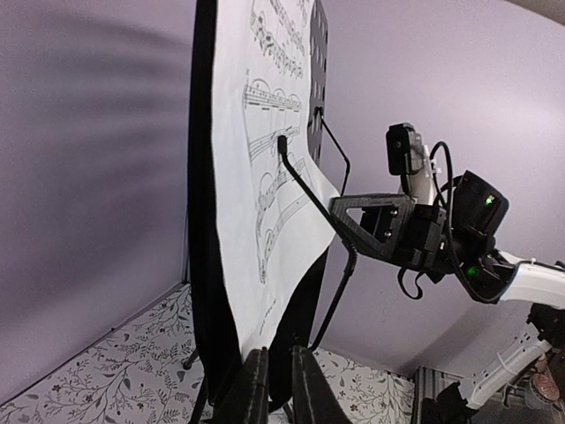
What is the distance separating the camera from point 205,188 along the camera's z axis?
0.08 m

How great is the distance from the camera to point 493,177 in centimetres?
52.5

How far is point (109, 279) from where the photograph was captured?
0.58 m

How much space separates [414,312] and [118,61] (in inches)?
32.83

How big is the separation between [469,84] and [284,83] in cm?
55.2

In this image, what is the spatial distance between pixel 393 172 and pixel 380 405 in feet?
1.87

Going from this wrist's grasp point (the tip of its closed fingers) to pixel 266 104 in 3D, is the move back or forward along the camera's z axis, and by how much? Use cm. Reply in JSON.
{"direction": "forward", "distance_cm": 3.2}

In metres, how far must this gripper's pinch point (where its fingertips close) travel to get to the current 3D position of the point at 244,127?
0.08

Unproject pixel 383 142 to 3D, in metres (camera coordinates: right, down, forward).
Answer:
(0.219, -0.138, 0.600)

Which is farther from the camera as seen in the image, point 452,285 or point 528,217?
point 452,285

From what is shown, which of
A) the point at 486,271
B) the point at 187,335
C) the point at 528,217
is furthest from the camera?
the point at 187,335

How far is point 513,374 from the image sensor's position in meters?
0.37

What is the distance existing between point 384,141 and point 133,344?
72.2 cm

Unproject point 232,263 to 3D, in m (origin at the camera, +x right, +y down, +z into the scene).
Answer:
(-0.016, 0.019, 0.099)

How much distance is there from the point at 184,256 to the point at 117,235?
0.967 feet

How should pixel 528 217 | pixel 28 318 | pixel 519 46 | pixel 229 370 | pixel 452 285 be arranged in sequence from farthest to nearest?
pixel 452 285 → pixel 528 217 → pixel 519 46 → pixel 28 318 → pixel 229 370

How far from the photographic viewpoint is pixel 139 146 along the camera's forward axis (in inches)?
22.28

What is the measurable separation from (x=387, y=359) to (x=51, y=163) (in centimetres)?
88.3

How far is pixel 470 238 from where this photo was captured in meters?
0.30

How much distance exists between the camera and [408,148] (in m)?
0.28

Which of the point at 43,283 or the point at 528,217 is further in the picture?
the point at 528,217

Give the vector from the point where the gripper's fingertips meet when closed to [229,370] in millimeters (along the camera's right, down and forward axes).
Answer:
(-20, 12, 11)

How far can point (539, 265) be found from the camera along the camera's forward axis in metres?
0.32

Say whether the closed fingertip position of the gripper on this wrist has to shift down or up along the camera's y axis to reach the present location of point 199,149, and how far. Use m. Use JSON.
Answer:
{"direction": "up", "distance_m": 0.068}

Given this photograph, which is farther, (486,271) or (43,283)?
(43,283)

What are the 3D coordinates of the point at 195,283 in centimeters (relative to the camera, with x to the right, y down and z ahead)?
(-2.7, 2.4, 9.2)

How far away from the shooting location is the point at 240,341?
106 millimetres
